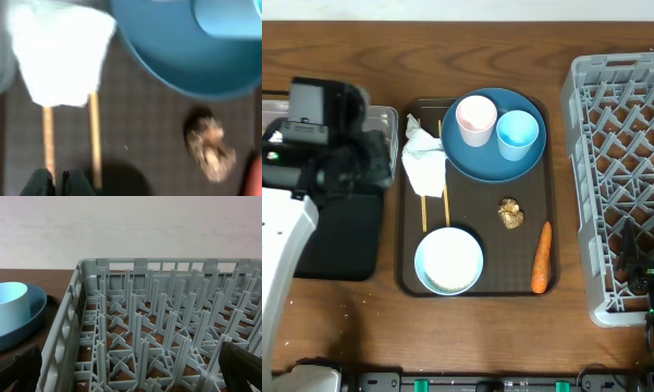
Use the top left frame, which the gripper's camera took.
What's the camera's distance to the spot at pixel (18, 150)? 27.8 centimeters
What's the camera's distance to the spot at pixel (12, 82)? 27.1 centimeters
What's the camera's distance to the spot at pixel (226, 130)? 38.9 centimeters
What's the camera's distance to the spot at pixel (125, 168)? 33.2 centimeters
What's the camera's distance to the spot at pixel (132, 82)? 33.0 centimeters
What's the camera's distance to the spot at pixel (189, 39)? 35.4 centimeters
